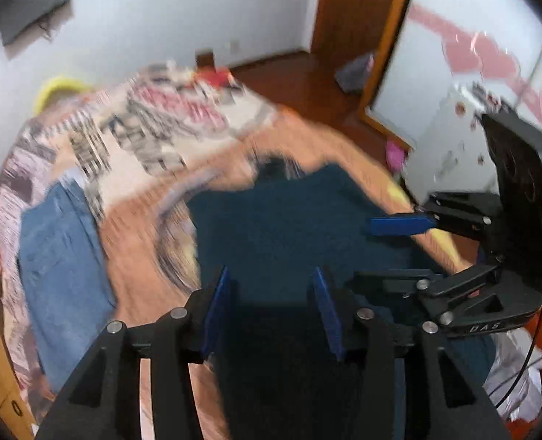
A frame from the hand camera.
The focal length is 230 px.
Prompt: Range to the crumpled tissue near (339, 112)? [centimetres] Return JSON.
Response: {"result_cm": null}

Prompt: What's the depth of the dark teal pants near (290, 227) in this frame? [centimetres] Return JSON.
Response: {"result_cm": 19.1}

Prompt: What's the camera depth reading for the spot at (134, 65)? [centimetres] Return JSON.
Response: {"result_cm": 89.7}

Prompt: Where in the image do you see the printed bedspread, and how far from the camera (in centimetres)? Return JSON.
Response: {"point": [136, 234], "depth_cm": 22.7}

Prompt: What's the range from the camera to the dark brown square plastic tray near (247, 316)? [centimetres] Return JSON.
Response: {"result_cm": null}

